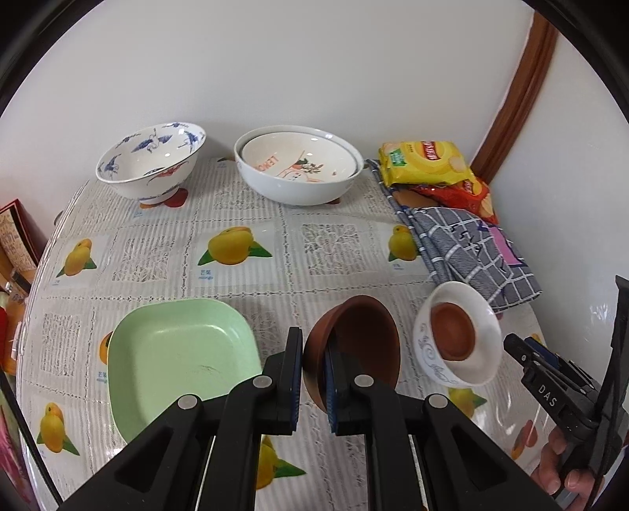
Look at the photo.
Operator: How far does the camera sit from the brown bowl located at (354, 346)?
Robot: about 5.2 inches
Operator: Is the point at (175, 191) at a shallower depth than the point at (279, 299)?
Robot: no
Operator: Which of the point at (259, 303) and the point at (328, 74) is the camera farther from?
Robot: the point at (328, 74)
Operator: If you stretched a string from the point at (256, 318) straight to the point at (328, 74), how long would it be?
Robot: about 16.4 inches
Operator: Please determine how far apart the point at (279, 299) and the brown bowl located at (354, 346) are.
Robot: about 5.6 inches
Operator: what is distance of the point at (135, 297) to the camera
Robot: about 8.8 inches
